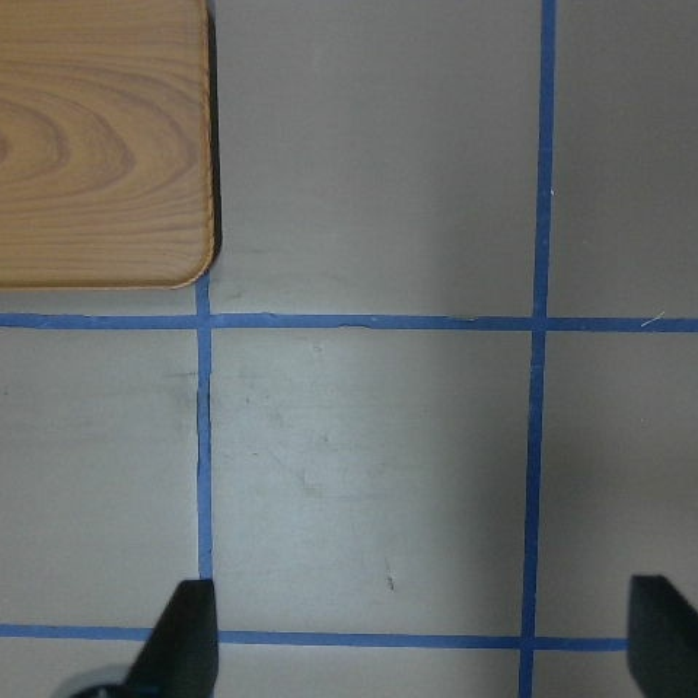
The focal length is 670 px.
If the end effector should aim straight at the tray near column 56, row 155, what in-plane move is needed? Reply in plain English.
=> Go 23.2 cm left and 16.2 cm up.
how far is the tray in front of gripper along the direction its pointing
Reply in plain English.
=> Still 33.6 cm.
